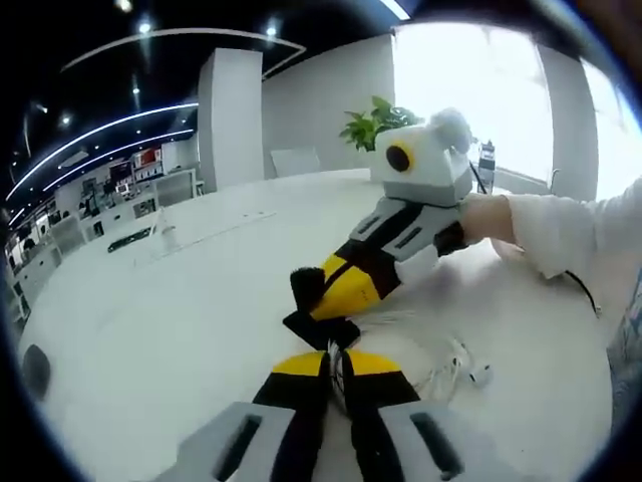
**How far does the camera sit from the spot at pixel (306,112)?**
Its depth is about 250.4 cm.

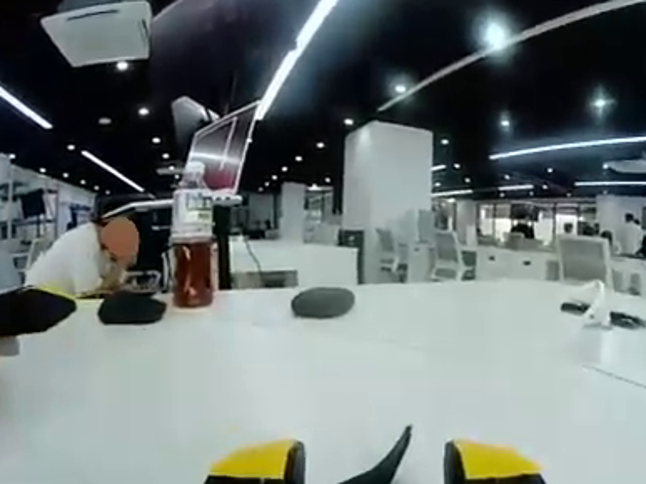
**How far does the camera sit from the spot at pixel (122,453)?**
Its depth is about 13.5 cm.

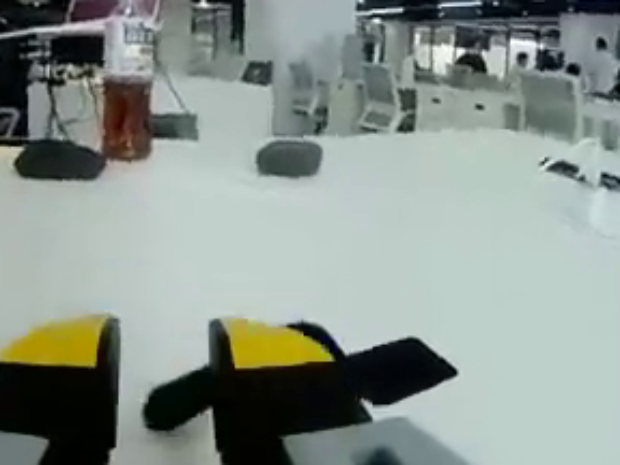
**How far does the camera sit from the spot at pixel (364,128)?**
Its depth is about 365.6 cm.

